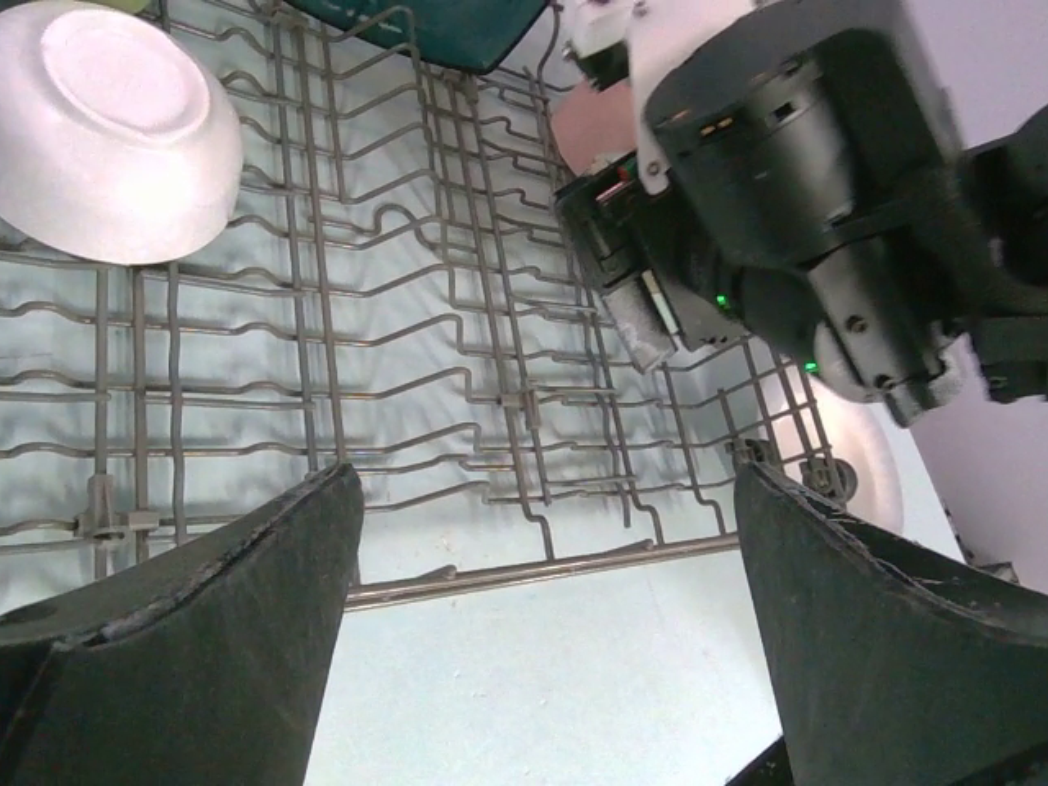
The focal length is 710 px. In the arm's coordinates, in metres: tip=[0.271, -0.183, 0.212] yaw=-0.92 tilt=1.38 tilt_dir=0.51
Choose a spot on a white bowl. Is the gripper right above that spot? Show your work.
White bowl: pixel (87, 123)
Going straight down, the gripper lands at: (266, 608)
Offset right in the image ≈ -0.111 m
Offset up in the image ≈ 0.156 m
Image right, in the arm's axes = (cos(yaw), sin(yaw)) = (cos(-0.92), sin(-0.92)) = (0.606, -0.796)
Image up, in the arm's axes = (-sin(yaw), cos(yaw)) = (0.796, 0.606)
Move = offset right × image right + offset up × image up = -0.111 × (0.606, -0.796) + 0.156 × (0.796, 0.606) = (0.057, 0.183) m
New position = tip + move = (0.271, -0.183) + (0.057, 0.183) = (0.328, 0.000) m
Length of the move = √(0.057² + 0.183²) = 0.192 m
Lined up (within 0.02 m)? 0.192 ≥ 0.02, so no
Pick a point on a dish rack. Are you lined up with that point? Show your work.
Dish rack: pixel (102, 402)
Going straight down, the gripper lands at: (266, 608)
Offset right in the image ≈ -0.080 m
Offset up in the image ≈ 0.071 m
Image right, in the arm's axes = (cos(yaw), sin(yaw)) = (cos(-0.92), sin(-0.92)) = (0.606, -0.796)
Image up, in the arm's axes = (-sin(yaw), cos(yaw)) = (0.796, 0.606)
Move = offset right × image right + offset up × image up = -0.080 × (0.606, -0.796) + 0.071 × (0.796, 0.606) = (0.008, 0.107) m
New position = tip + move = (0.271, -0.183) + (0.008, 0.107) = (0.279, -0.076) m
Length of the move = √(0.008² + 0.107²) = 0.107 m
Lined up (within 0.02 m)? 0.107 ≥ 0.02, so no
